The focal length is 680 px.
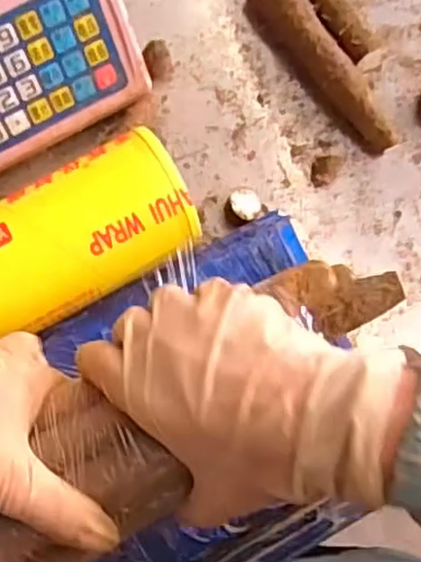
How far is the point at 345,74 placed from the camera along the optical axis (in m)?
0.506

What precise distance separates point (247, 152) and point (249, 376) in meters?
0.256

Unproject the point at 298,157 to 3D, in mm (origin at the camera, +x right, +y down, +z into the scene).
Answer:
(64, -90, 518)

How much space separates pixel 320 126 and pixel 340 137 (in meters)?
0.017

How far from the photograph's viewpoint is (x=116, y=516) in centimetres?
32.1

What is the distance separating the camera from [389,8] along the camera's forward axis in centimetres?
55.2

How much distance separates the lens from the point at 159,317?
0.331 metres

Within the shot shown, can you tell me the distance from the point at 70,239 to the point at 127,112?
0.130m

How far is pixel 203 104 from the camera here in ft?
1.702

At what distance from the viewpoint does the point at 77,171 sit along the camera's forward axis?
422 mm

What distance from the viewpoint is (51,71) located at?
17.98 inches

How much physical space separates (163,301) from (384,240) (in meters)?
0.234

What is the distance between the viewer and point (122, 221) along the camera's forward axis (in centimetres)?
41.1

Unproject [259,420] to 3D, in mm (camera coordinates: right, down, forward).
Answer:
(20, 60, 290)

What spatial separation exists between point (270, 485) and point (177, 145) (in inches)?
11.40

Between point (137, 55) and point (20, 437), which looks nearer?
point (20, 437)

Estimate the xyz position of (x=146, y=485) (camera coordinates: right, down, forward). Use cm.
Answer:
(-3.1, 10.0, 32.3)

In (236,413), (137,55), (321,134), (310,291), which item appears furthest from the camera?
(321,134)

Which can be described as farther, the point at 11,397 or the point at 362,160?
the point at 362,160

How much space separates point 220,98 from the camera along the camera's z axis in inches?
20.53

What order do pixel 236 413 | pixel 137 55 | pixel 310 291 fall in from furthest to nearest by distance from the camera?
1. pixel 137 55
2. pixel 310 291
3. pixel 236 413

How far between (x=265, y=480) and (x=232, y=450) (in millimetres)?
20

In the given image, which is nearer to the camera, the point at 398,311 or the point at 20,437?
the point at 20,437
